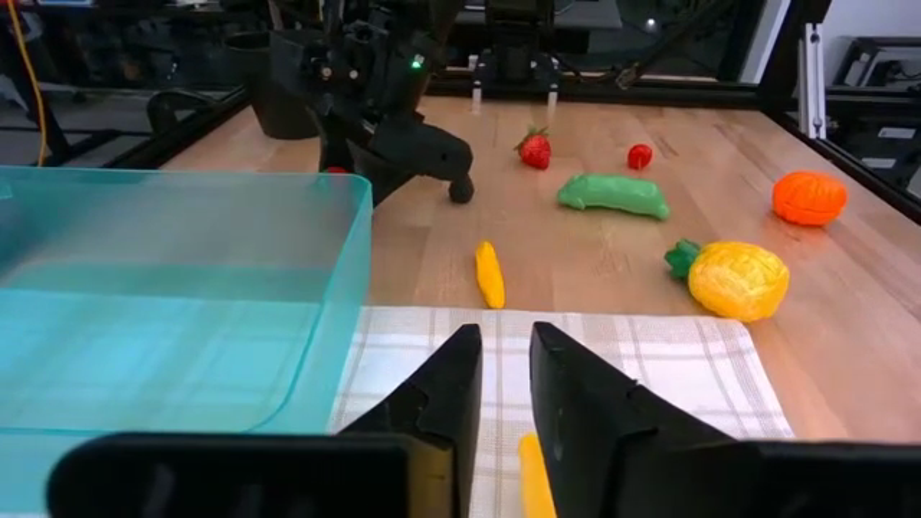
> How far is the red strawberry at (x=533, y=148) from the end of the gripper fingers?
0.396 m
